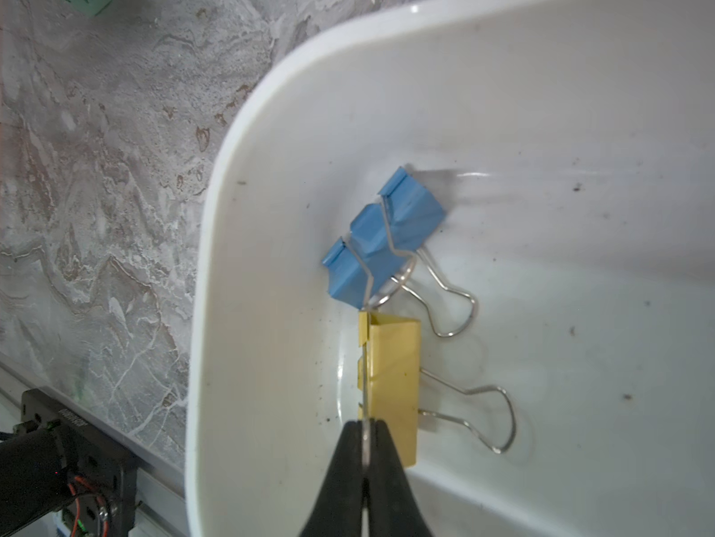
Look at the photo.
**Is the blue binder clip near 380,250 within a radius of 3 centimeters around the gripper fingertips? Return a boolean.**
false

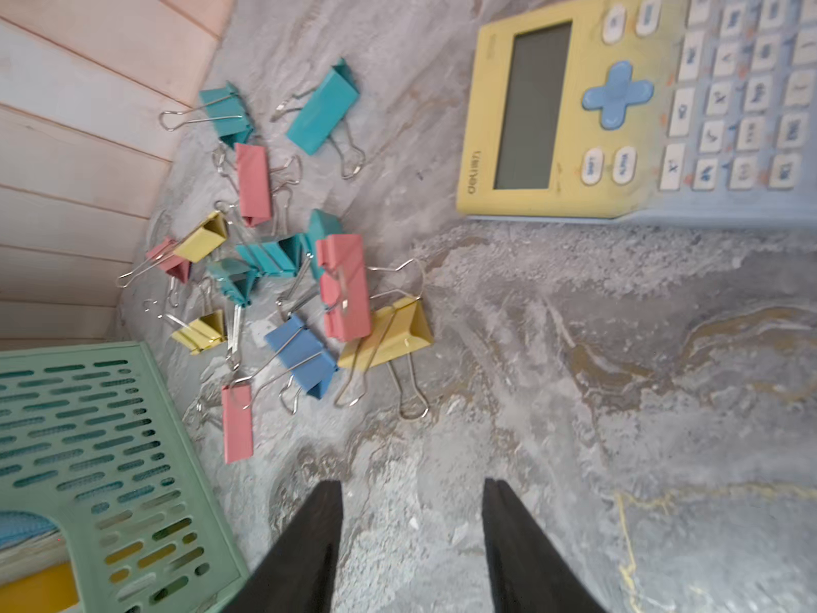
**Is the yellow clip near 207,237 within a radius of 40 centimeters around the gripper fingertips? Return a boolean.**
true

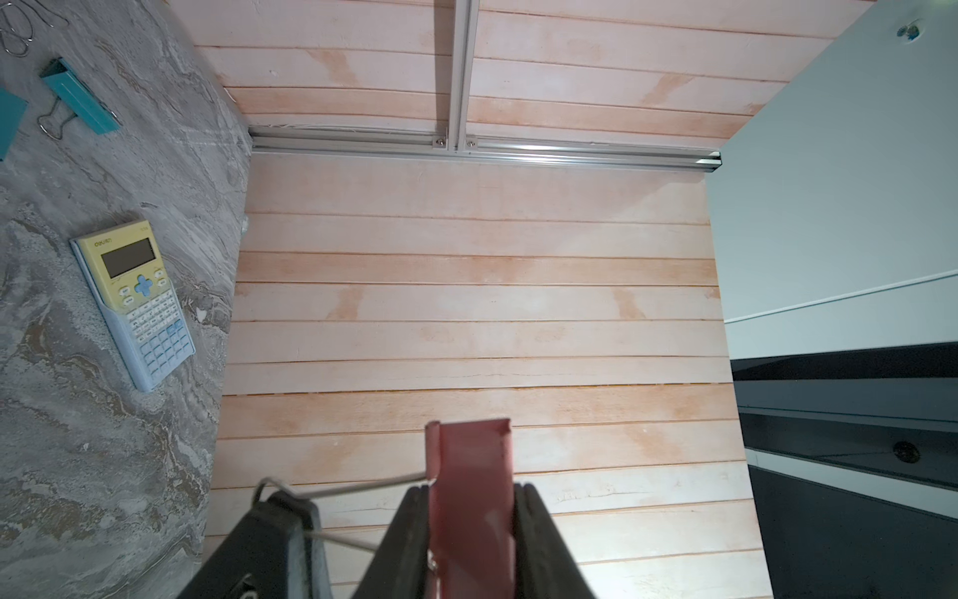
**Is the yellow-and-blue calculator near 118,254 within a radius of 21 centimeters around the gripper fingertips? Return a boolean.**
false

